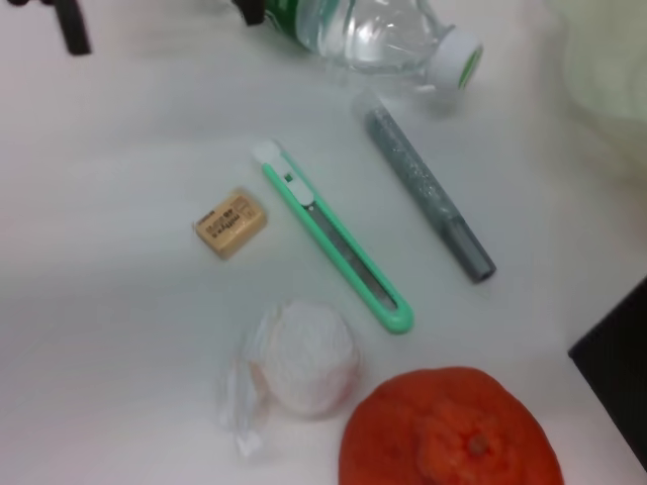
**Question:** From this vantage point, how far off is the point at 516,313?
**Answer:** Seen from the camera, the point at 516,313 lies at a depth of 29.9 centimeters.

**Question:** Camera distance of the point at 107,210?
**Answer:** Measured from the camera, the point at 107,210 is 33.0 centimeters away.

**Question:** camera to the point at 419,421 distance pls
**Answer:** Along the camera's viewing axis, the point at 419,421 is 21.8 centimeters out.

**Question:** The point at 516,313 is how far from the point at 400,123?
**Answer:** The vector from the point at 400,123 to the point at 516,313 has a length of 12.7 centimeters.

